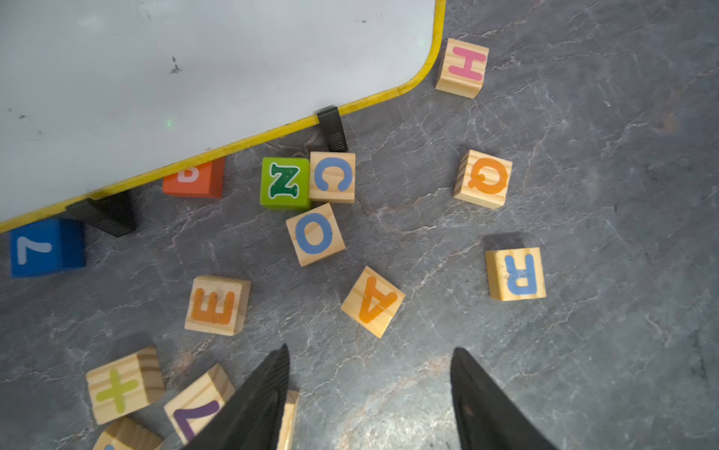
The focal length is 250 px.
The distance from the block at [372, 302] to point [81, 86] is 17.6 centimetres.
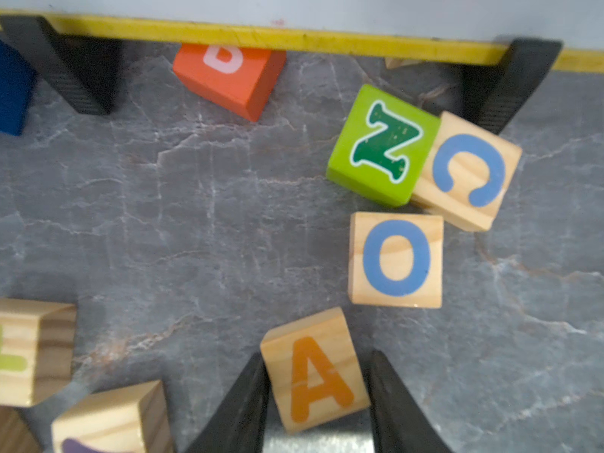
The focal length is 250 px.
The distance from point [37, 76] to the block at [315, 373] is 15.6 centimetres.
